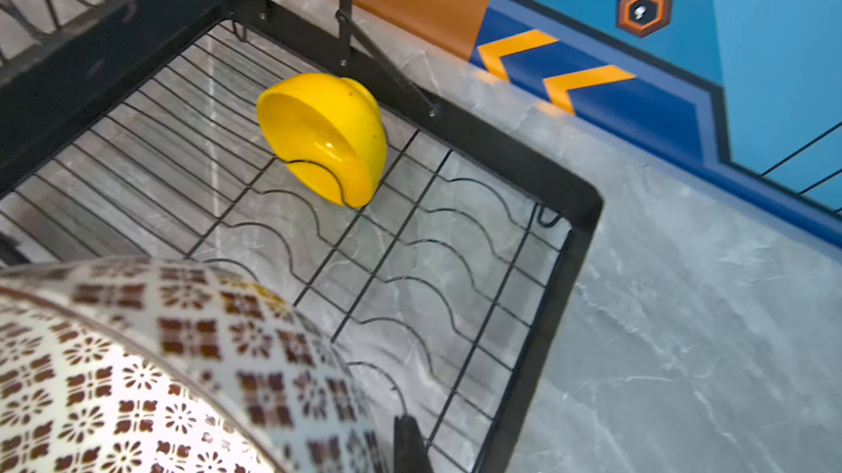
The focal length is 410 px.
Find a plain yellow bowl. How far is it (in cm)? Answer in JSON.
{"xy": [323, 142], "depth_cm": 35.9}
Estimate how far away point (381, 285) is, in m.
0.332
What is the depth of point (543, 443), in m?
0.301
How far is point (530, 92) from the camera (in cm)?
48.6
